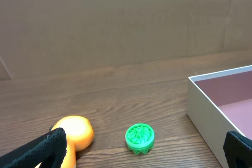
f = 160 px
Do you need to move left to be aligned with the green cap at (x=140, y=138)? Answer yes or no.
yes
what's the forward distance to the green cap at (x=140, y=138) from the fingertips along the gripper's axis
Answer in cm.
approximately 13.1 centimeters
